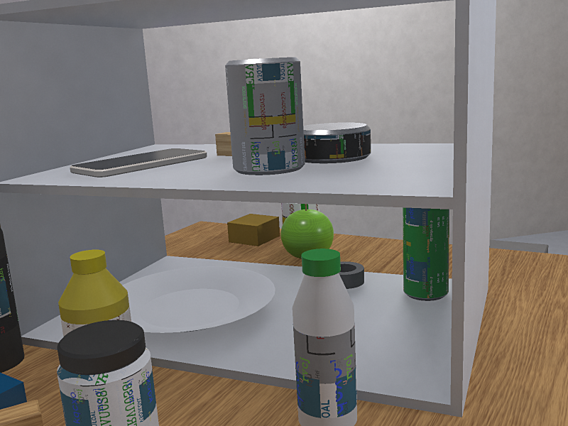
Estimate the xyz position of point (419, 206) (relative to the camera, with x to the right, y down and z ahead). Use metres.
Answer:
(0.104, -0.005, 0.456)

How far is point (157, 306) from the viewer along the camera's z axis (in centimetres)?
71.6

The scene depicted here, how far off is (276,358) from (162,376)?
4.39 inches

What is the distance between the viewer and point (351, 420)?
0.48 metres

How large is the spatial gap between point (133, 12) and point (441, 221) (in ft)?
1.32

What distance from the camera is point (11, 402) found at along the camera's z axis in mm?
521

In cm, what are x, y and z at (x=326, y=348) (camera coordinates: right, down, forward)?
(3.2, 10.4, 45.3)

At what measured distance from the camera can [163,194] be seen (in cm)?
54.3

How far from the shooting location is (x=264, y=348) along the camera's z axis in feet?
1.98

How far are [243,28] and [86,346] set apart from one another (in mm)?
2650

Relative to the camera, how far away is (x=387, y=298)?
71.1 cm

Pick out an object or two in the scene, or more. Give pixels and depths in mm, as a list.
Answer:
- block (253, 229): 976 mm
- jar (106, 375): 398 mm

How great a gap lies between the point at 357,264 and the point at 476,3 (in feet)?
1.32

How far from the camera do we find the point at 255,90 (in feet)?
1.83

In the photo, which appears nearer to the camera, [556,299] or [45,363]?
[45,363]

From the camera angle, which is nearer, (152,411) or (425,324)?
(152,411)

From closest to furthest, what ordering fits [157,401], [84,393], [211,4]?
[84,393] < [157,401] < [211,4]

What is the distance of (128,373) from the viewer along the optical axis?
40.4 cm
